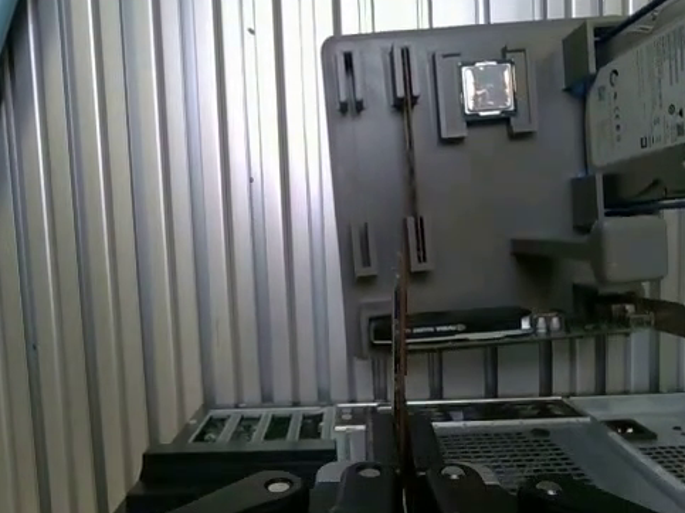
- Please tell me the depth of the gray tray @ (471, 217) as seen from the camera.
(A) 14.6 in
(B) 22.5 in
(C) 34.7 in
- A
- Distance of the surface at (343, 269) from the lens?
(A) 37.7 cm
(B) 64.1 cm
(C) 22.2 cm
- A
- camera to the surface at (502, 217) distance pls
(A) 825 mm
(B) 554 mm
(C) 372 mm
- C
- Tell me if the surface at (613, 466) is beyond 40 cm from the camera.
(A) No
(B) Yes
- A
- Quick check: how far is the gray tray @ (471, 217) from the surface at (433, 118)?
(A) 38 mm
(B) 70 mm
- B
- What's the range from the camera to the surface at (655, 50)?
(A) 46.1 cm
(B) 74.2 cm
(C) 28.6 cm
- C
